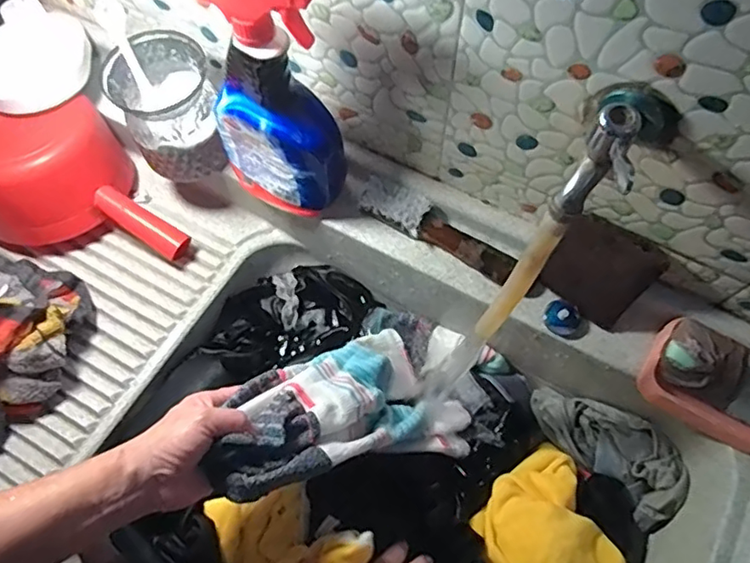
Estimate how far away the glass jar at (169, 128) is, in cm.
61.7
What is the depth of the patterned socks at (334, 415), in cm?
57.4
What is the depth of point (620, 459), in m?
0.605
